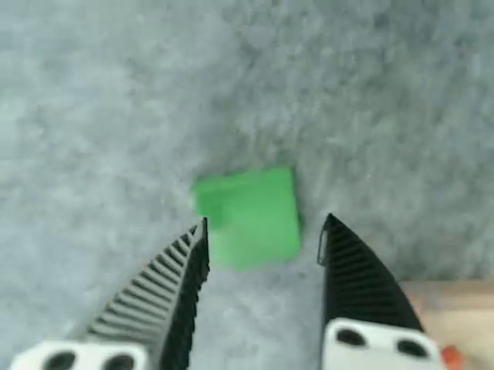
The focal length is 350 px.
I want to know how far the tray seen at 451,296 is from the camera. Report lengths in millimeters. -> Relative to the camera, the tray seen at 451,296 sits at a depth of 146 mm.
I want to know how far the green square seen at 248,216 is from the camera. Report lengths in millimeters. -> Relative to the camera, the green square seen at 248,216 sits at a depth of 127 mm.
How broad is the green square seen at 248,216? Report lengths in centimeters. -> The true width of the green square seen at 248,216 is 3.3 cm.
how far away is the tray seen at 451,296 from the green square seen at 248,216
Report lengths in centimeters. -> The green square seen at 248,216 and the tray seen at 451,296 sit about 9.3 cm from each other.
